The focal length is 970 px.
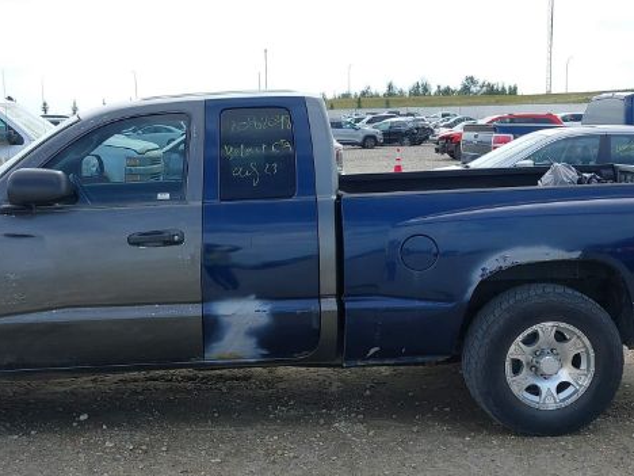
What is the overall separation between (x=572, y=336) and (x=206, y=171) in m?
2.11

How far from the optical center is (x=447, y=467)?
4.80m

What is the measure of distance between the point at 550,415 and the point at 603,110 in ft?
40.5

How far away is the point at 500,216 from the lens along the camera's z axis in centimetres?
510

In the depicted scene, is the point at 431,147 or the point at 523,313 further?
the point at 431,147

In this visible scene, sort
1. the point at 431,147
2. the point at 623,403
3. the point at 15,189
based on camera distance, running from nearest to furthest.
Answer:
the point at 15,189 → the point at 623,403 → the point at 431,147

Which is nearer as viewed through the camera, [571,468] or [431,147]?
[571,468]

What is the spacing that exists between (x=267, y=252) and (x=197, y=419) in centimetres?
116

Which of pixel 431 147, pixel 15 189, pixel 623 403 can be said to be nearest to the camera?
pixel 15 189

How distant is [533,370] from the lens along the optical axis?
5.22m

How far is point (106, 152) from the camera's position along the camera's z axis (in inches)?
198

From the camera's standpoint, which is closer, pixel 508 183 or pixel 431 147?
pixel 508 183

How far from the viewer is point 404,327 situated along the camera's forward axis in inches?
201

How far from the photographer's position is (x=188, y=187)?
4.97 metres

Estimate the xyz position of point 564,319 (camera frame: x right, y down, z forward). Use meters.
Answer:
(1.28, 0.43, 5.14)

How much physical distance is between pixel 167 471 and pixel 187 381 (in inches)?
57.7

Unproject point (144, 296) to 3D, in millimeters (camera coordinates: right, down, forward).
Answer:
(-882, 297, 4891)

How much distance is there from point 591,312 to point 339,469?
5.13 ft

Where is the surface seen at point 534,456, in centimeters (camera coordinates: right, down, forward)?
(110, 111, 498)

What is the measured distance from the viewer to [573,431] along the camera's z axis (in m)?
5.24

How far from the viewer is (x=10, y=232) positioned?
4.81 meters

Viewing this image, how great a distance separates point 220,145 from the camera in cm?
506

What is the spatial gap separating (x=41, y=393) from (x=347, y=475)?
2256 millimetres
